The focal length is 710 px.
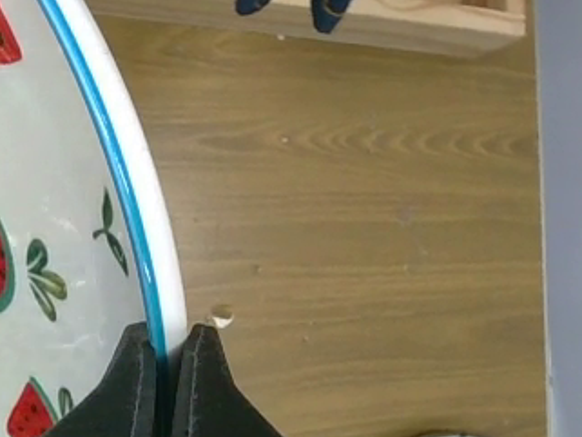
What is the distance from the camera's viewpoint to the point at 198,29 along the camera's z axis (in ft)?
1.540

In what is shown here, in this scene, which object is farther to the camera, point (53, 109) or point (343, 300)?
point (343, 300)

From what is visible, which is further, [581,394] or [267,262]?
[581,394]

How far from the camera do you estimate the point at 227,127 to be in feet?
1.553

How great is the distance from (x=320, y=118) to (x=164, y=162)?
11.8cm

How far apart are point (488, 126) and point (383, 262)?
0.142m

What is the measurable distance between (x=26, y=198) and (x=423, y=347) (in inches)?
15.79

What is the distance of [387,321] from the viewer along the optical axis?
51.5 cm

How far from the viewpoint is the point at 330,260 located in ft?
1.637

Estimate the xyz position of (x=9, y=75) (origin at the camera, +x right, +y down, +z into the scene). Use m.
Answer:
(-0.066, -0.034, 0.161)

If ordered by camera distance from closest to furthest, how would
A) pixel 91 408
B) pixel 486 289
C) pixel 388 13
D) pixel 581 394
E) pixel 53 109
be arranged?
pixel 91 408 → pixel 53 109 → pixel 388 13 → pixel 486 289 → pixel 581 394

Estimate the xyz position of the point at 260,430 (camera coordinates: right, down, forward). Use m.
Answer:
(-0.004, 0.027, 0.091)

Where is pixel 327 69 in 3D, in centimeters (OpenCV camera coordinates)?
(2.4, -10.4, 51.0)

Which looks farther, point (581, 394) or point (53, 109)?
point (581, 394)

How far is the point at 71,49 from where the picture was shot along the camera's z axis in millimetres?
123

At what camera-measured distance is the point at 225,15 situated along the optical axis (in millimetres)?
452

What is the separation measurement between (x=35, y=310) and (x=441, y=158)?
16.09 inches

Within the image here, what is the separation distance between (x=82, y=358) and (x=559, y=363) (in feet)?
1.770

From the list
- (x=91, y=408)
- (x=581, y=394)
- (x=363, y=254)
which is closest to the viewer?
(x=91, y=408)

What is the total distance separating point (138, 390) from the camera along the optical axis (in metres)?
0.105

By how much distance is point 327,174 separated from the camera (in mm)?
503

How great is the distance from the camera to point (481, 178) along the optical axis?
561 mm

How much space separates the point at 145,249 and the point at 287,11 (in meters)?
0.353
